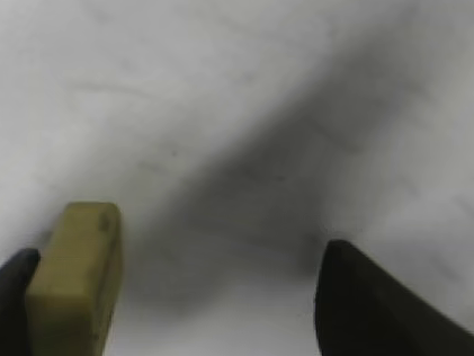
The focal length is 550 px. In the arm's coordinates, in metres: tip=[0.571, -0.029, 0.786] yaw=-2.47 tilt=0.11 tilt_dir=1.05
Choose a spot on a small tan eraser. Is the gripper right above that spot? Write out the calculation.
Small tan eraser: pixel (77, 287)
Spot straight below the gripper: (188, 259)
Gap right in the image ≈ -0.018 m
Gap up in the image ≈ 0.014 m, after correcting for the viewing angle (in raw pixels, the point is below the landing spot)
Image right, in the arm's axes = (cos(yaw), sin(yaw)) = (cos(-2.47), sin(-2.47)) = (-0.783, -0.622)
Image up, in the arm's axes = (-sin(yaw), cos(yaw)) = (0.622, -0.783)
Move = gap right × image right + gap up × image up = -0.018 × (-0.783, -0.622) + 0.014 × (0.622, -0.783) = (0.023, 0.000) m
New position = tip + move = (0.571, -0.029) + (0.023, 0.000) = (0.594, -0.029) m
Length of the move = √(0.023² + 0.000²) = 0.023 m
Lined up (within 0.02 m)? 0.023 ≥ 0.02, so no
